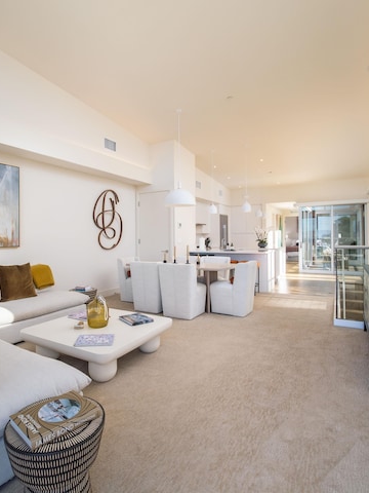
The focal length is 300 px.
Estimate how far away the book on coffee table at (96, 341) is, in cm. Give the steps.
Edges: (75, 341), (114, 340)
Real size ≈ 33.7 cm
Size in pixels = √((114 - 75)² + (341 - 340)²) = 39 px
Depth = focal length · real size / size in pixels = 300 · 33.7 / 39 = 259.2 cm
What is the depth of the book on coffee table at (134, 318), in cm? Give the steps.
Edges: (119, 317), (153, 320)
Real size ≈ 36.8 cm
Size in pixels = √((153 - 119)² + (320 - 317)²) = 34 px
Depth = focal length · real size / size in pixels = 300 · 36.8 / 34 = 324.7 cm
